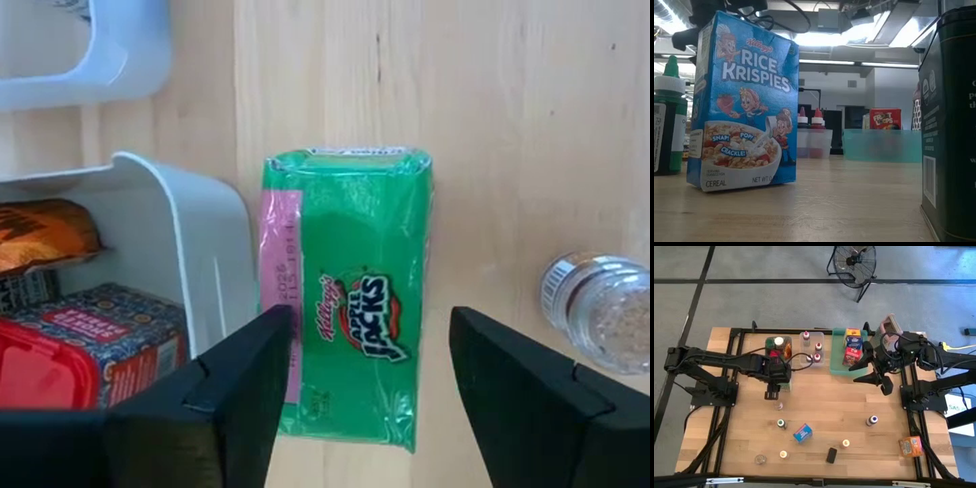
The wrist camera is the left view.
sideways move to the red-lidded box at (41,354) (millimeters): 122 to the left
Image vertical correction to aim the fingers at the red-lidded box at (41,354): down
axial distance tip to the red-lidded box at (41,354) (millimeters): 47
